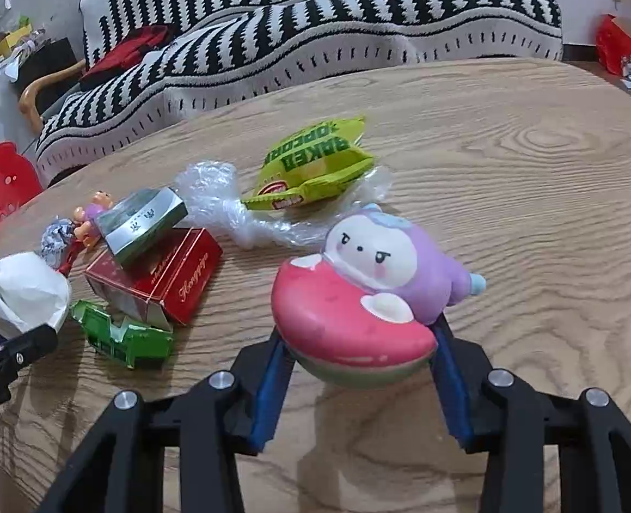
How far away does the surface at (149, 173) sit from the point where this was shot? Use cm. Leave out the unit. 33.2
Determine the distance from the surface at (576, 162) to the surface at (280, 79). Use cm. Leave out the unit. 67.0
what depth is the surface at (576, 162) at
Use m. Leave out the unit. 0.188
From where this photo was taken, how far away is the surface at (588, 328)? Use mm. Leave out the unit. 120
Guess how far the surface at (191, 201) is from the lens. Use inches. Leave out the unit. 7.6
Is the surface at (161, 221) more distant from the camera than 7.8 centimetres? Yes.
